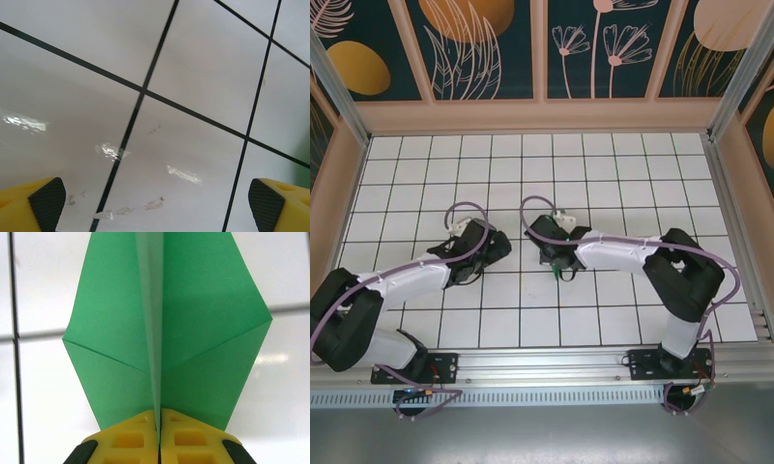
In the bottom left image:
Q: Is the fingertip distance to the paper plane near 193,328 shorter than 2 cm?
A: no
